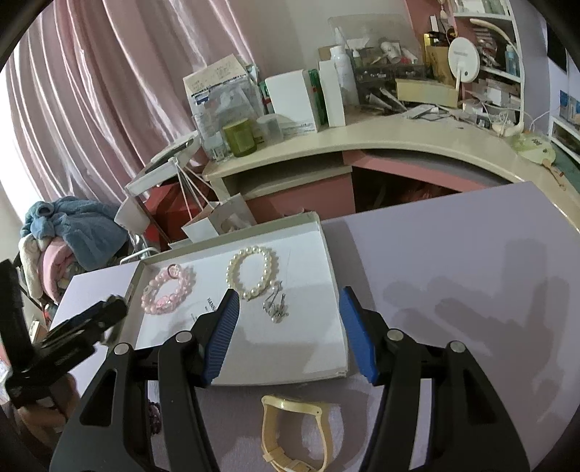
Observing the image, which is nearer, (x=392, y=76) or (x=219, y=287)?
(x=219, y=287)

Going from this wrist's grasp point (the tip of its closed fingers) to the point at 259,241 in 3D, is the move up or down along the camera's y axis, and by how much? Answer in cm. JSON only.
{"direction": "up", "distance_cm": 3.0}

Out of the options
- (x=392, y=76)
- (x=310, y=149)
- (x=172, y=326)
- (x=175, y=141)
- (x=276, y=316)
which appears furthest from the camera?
(x=175, y=141)

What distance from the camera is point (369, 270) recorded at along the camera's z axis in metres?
0.223

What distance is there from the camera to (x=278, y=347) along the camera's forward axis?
0.191m

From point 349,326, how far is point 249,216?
565 millimetres

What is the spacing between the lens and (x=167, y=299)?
258 millimetres

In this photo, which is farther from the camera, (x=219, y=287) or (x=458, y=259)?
(x=219, y=287)

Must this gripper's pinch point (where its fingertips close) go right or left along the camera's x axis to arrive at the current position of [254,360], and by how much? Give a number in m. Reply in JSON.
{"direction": "left", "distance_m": 0.034}

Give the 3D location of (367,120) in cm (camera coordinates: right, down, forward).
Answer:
(23.1, -34.1, 56.9)

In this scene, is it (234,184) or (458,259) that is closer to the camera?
(458,259)

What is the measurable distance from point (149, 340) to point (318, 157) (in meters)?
0.611

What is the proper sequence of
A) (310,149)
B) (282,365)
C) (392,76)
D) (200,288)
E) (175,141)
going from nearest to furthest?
(282,365) → (200,288) → (310,149) → (392,76) → (175,141)

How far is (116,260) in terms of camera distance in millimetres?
898

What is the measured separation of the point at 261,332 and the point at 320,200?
20.14 inches

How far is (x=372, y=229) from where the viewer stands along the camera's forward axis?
0.262m

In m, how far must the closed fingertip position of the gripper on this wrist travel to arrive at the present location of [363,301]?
0.103

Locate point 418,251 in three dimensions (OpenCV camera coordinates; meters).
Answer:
(0.142, 0.017, 0.218)

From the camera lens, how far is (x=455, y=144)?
0.381 meters

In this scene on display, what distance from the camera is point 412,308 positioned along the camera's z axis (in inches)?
7.03

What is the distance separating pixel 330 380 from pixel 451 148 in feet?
1.641

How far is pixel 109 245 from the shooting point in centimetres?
83.1

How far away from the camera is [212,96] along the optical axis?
51.8 cm

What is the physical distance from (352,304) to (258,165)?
1.657ft

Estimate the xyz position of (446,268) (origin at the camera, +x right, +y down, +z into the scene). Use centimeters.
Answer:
(16.5, 3.4, 19.1)

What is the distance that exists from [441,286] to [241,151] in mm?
558

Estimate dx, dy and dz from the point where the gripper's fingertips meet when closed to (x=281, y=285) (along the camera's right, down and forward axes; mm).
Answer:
(-10, 17, 112)
